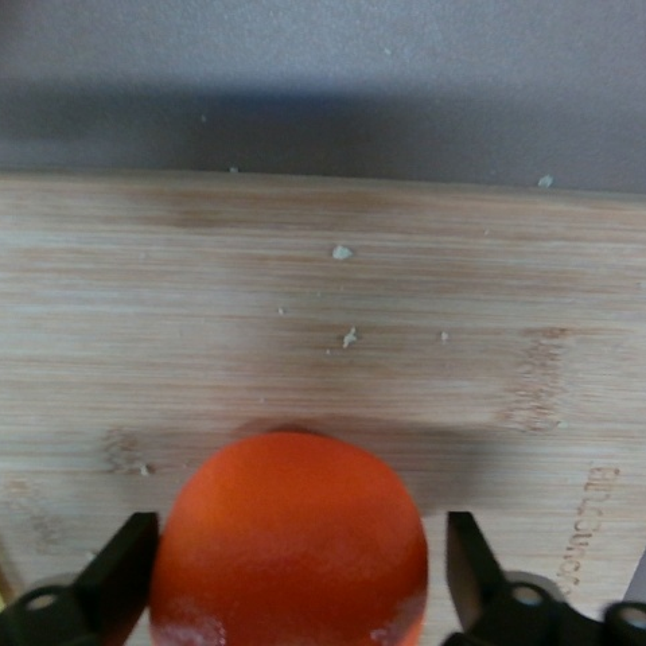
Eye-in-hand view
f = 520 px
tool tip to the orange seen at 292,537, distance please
~4.8 cm.
